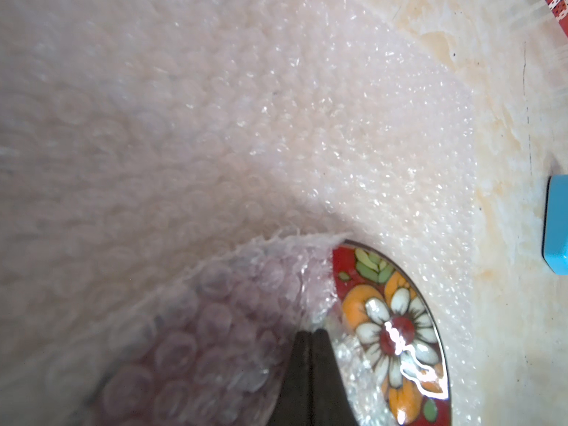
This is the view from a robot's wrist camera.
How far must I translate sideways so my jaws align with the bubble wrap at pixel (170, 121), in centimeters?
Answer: left by 4.8 centimeters
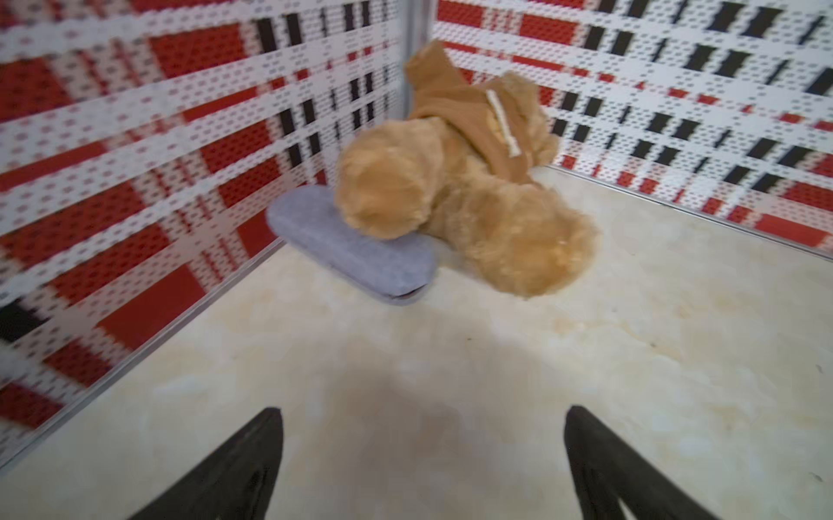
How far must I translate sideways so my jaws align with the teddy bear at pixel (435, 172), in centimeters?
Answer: right by 1.0 centimeters
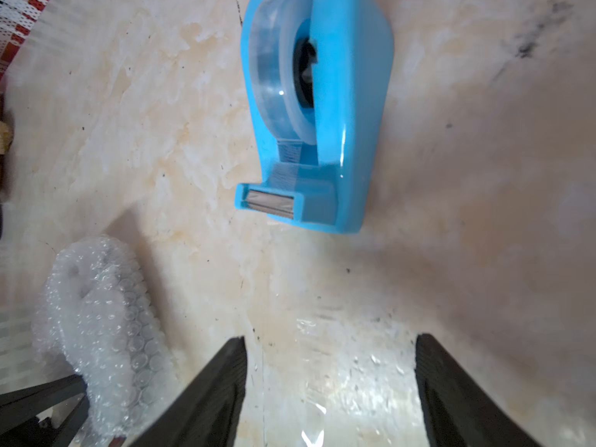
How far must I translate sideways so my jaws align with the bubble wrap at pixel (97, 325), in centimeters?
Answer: left by 16.7 centimeters
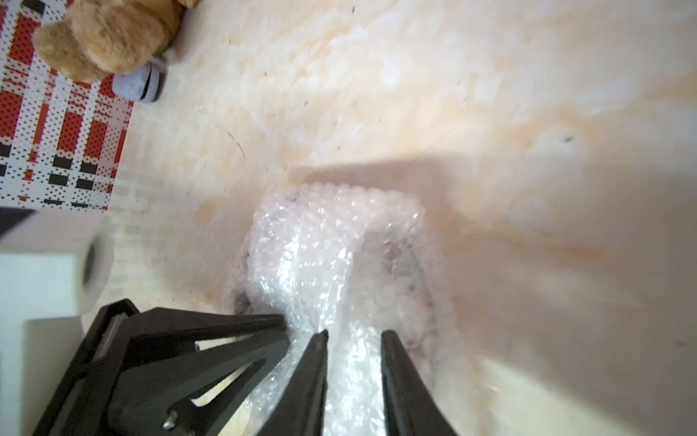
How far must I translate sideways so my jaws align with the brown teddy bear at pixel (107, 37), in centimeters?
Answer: left by 28.4 centimeters
